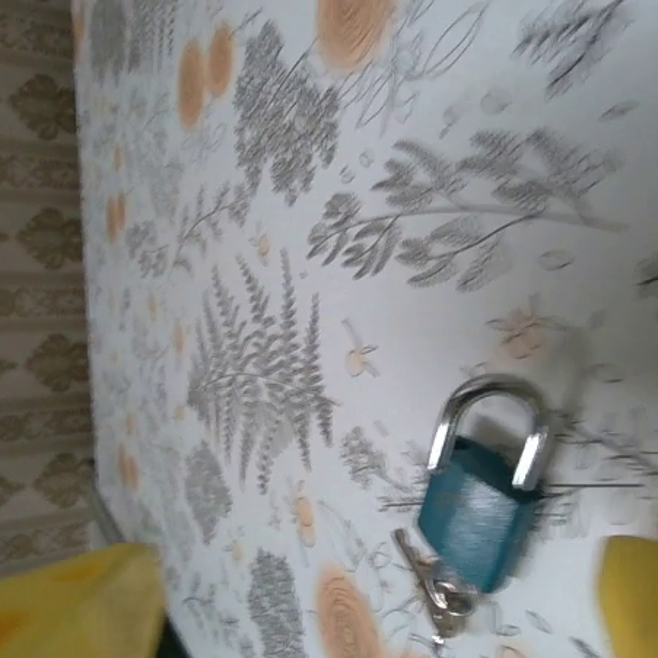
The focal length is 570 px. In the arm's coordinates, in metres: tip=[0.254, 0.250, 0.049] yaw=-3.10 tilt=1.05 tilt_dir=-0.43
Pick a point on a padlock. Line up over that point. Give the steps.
Padlock: at (482, 496)
Where the gripper would land: (517, 526)
Error right in the picture ≈ -0.008 m
Error up in the picture ≈ 0.005 m
Picture right, in the arm's axes = (cos(yaw), sin(yaw)) = (cos(-3.10), sin(-3.10)) = (-0.999, -0.042)
Picture up, in the arm's axes = (-sin(yaw), cos(yaw)) = (0.042, -0.999)
Move = error right * picture right + error up * picture up = -0.008 * (-0.999, -0.042) + 0.005 * (0.042, -0.999) = (0.008, -0.005) m
New position = tip + move = (0.254, 0.250) + (0.008, -0.005) = (0.262, 0.245) m
Distance to move = sqrt(0.008^2 + (-0.005)^2) = 0.009 m
Lined up before the move (within 0.02 m)? 0.009 < 0.02, so yes
